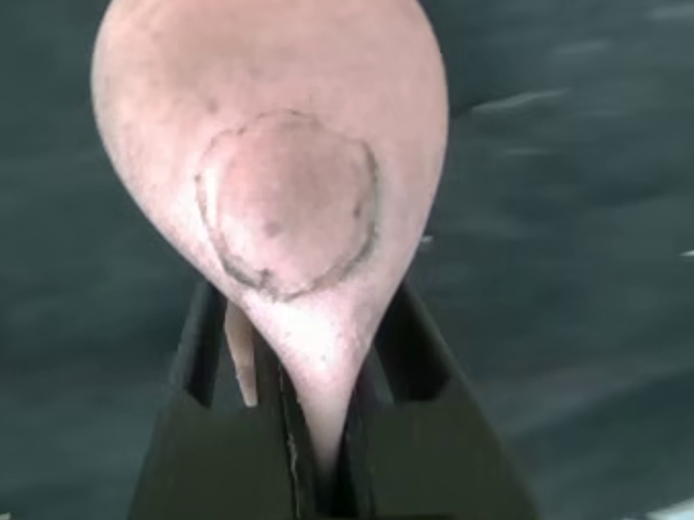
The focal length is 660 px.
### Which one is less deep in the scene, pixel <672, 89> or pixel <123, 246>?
pixel <123, 246>

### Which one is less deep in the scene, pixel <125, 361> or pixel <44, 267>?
pixel <44, 267>

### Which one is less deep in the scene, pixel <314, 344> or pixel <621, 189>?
pixel <314, 344>

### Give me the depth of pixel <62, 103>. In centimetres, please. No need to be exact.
17 centimeters

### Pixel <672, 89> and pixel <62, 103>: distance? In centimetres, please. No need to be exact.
21 centimeters

